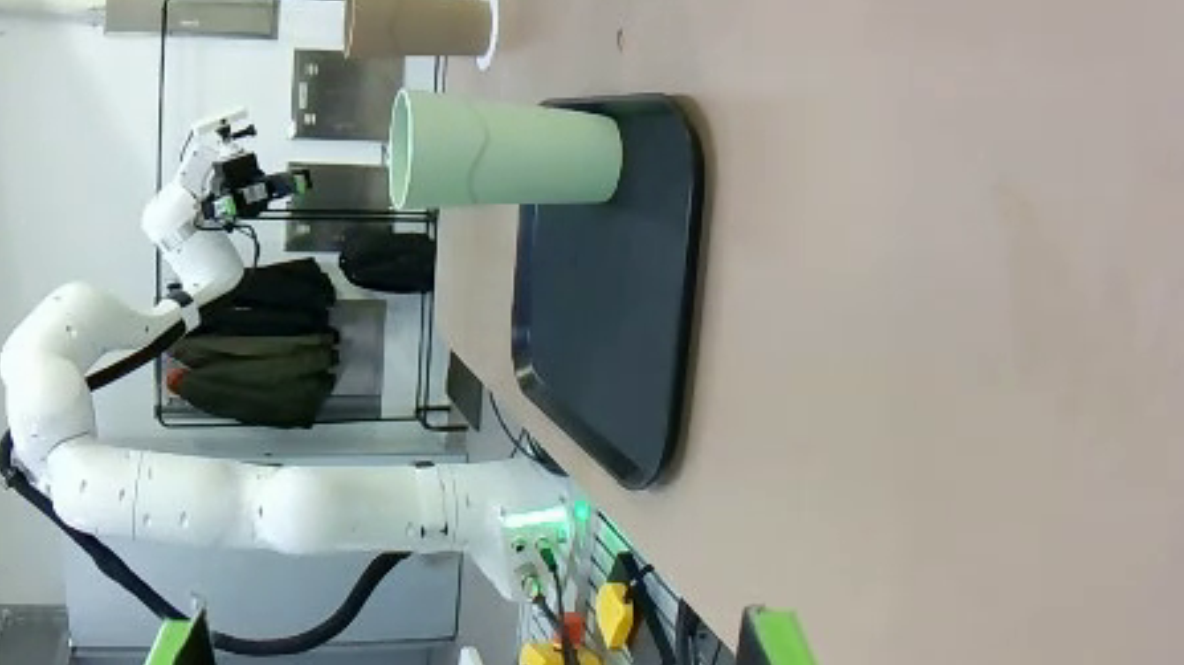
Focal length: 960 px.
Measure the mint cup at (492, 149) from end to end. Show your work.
Actual size ≈ 17.1 cm
Edge pixels: (390, 149), (621, 149)
Size in pixels = 621 - 390 = 231 px
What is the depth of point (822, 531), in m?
0.444
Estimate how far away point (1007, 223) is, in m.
0.318
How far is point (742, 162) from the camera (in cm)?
51.4
